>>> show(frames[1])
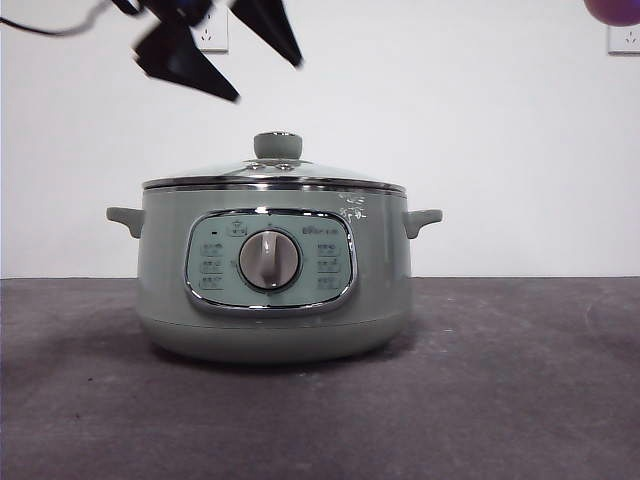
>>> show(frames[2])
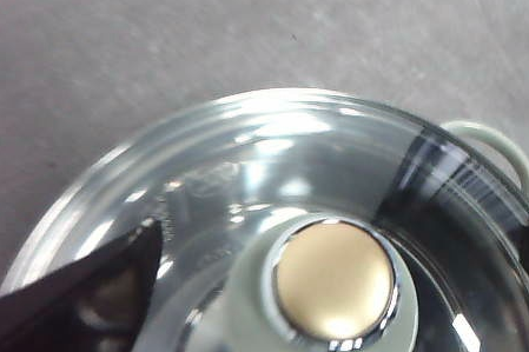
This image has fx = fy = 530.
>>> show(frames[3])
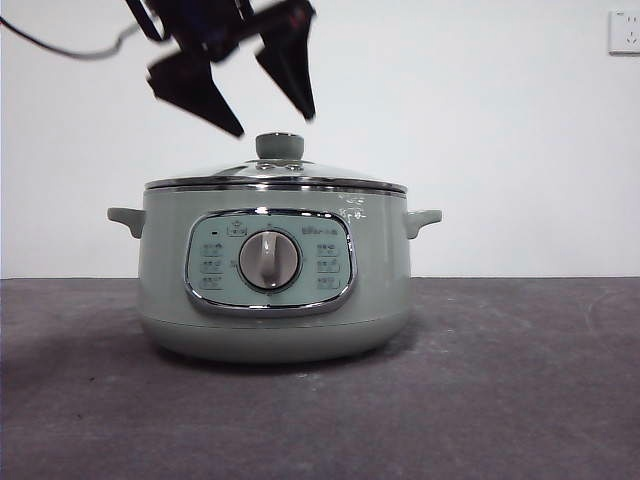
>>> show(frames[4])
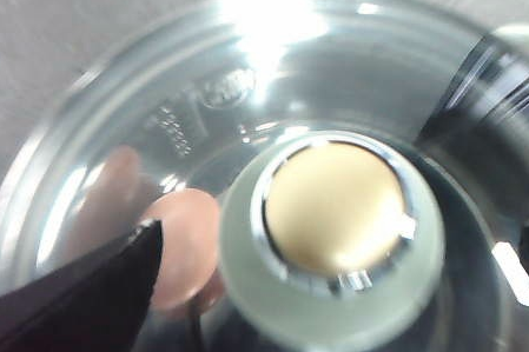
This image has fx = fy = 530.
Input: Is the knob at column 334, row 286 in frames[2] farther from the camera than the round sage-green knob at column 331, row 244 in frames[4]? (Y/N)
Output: Y.
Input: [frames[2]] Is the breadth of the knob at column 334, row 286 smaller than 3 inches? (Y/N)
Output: Y.
